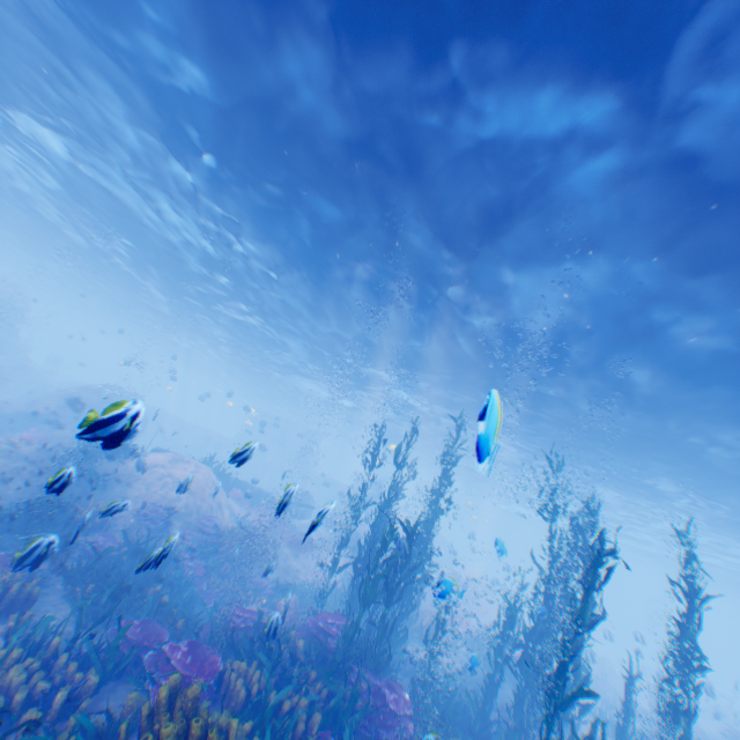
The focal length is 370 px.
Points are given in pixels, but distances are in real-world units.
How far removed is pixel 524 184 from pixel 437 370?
12.2 metres

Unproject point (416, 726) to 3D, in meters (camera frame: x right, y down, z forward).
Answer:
(1.06, 8.07, 8.38)

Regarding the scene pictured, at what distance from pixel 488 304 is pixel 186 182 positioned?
472 inches

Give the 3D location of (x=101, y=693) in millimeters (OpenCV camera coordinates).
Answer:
(-4796, 5766, 6602)

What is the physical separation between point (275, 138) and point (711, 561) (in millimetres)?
48058

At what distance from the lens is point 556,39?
6.18 meters

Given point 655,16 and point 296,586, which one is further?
point 296,586

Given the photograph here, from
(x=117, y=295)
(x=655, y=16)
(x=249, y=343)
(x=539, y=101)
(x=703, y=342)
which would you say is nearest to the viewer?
(x=655, y=16)

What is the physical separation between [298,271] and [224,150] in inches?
220

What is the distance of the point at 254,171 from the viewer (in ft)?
38.8

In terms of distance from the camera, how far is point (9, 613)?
7.69 metres

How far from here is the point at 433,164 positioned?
913 centimetres

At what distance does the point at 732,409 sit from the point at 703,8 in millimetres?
13040

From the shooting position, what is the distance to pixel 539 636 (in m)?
10.5

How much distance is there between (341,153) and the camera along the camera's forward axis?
9.89 m

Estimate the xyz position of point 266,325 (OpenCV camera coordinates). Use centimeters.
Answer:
(-680, -293, 2433)

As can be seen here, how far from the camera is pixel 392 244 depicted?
1235 centimetres

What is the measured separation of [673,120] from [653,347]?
24.5 ft

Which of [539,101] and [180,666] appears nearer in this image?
[180,666]

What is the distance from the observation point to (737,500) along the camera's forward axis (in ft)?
65.0

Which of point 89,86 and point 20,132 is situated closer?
point 89,86

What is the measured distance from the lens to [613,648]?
68.5m

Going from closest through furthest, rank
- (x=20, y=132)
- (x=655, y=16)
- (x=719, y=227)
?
(x=655, y=16)
(x=719, y=227)
(x=20, y=132)
